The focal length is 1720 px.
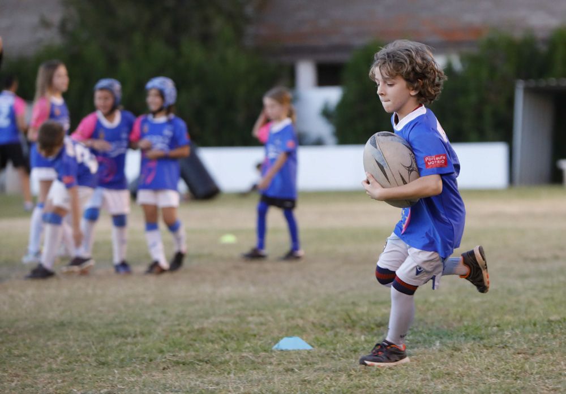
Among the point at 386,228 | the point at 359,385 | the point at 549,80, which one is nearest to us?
the point at 359,385

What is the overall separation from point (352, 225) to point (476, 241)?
503 centimetres

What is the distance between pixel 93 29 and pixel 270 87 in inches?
209

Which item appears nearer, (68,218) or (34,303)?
(34,303)

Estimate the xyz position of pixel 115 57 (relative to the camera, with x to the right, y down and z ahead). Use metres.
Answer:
(-4.81, -3.99, 49.41)

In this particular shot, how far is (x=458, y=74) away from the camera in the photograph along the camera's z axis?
44.3 meters

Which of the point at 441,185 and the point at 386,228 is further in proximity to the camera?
the point at 386,228

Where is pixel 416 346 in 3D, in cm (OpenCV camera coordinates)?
(75, 84, 969)

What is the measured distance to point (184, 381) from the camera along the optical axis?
842 centimetres

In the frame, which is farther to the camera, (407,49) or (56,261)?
(56,261)

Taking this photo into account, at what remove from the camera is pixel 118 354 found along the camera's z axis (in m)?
9.65

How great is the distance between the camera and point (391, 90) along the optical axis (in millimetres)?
8664

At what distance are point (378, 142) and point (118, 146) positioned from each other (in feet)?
25.8

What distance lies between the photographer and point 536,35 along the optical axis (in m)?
47.7

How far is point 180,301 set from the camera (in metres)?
13.2

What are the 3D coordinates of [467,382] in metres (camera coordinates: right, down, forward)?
(0.85, 0.86, 7.97)

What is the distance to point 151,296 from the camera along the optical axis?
13.7 m

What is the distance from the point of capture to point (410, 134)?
28.5 feet

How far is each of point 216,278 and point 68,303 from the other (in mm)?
2768

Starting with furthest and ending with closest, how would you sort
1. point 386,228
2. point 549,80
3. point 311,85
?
point 311,85, point 549,80, point 386,228

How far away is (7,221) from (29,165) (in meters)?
2.71

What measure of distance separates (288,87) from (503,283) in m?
36.4

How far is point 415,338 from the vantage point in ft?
33.2
